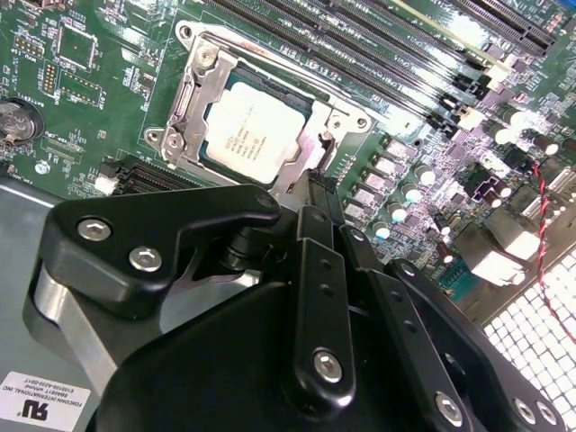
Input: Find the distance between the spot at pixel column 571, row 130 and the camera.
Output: 18.1 cm
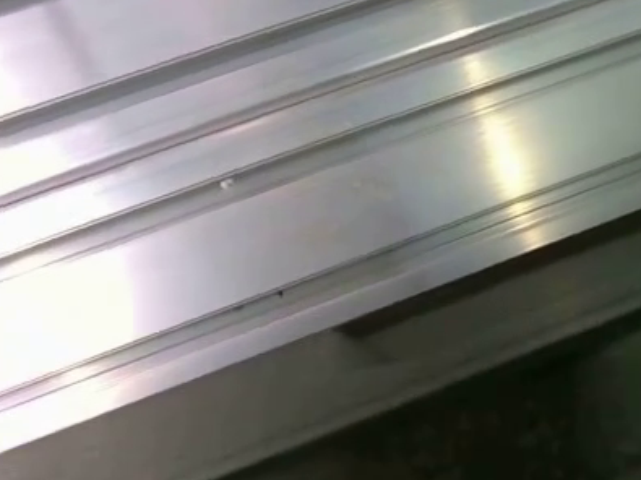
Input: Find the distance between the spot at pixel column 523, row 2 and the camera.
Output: 21.6 cm
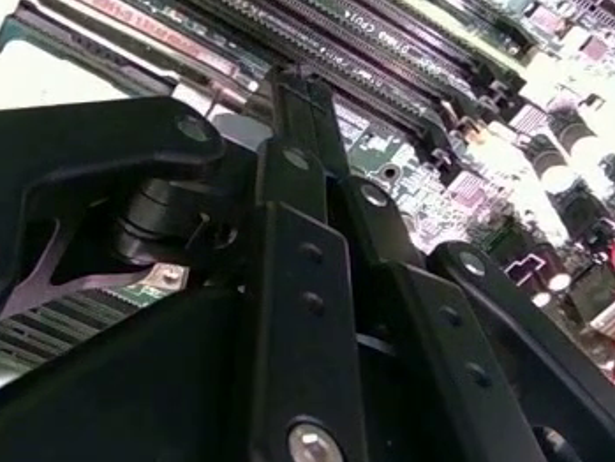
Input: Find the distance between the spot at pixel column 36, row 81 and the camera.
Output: 15.5 cm
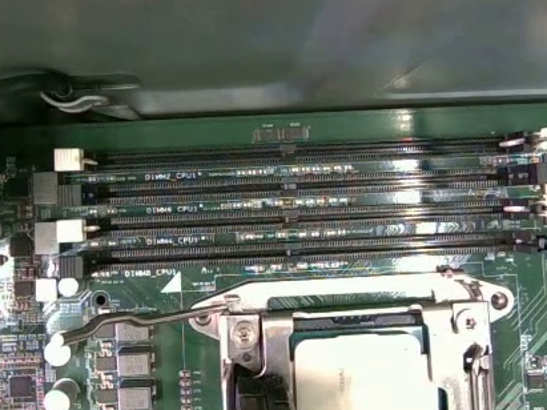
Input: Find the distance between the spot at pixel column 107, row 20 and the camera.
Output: 9.2 cm
